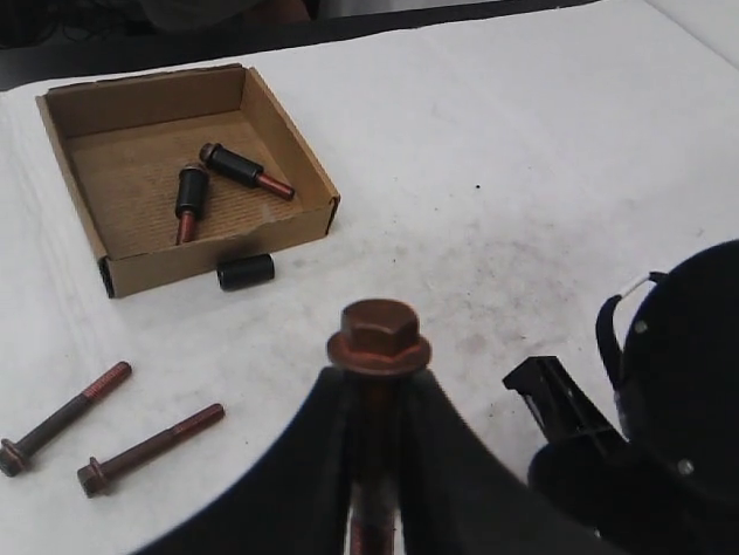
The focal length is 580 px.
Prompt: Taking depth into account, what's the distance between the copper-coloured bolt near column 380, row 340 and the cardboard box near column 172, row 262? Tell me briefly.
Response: Roughly 26.9cm in a straight line.

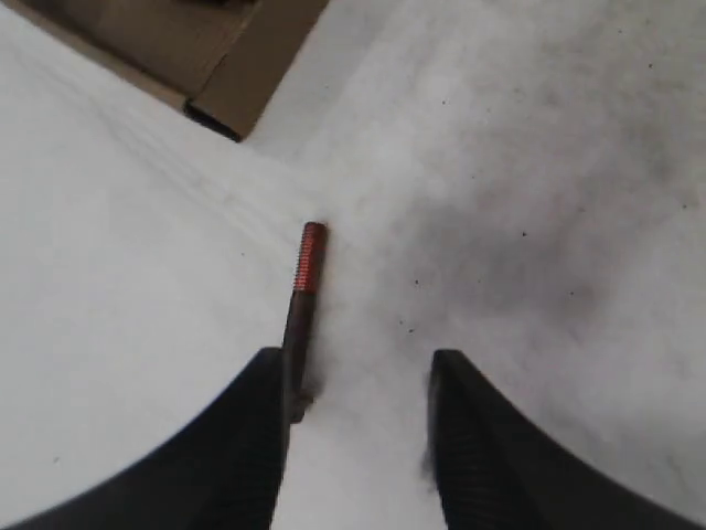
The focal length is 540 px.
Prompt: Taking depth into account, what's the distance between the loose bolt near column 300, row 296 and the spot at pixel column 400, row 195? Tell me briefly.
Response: Roughly 5.3cm in a straight line.

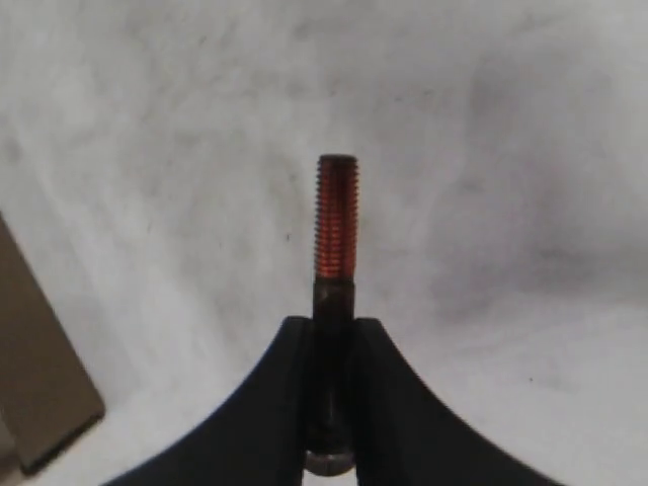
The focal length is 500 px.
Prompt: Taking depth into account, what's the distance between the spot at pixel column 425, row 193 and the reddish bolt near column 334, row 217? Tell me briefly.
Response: Roughly 5.7cm in a straight line.

